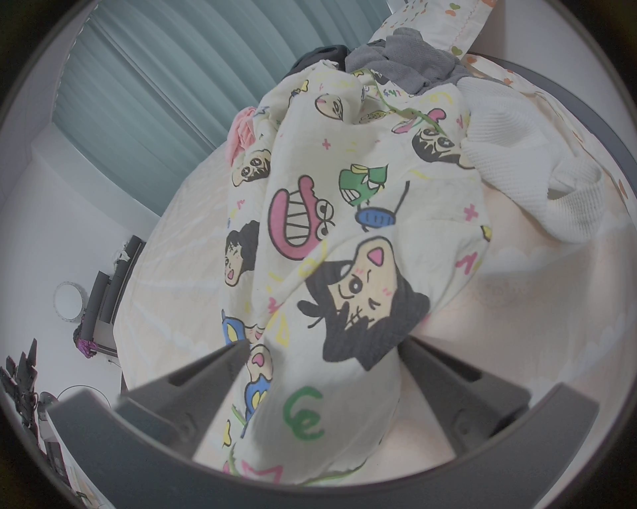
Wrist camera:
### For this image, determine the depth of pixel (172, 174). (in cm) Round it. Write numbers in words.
One hundred forty-three centimetres.

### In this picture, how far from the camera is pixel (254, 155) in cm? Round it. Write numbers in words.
Fifteen centimetres.

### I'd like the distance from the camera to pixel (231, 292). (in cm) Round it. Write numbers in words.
Eleven centimetres.

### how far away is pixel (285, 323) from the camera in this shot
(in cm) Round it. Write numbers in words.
Eight centimetres.

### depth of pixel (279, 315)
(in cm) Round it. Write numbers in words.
Nine centimetres.

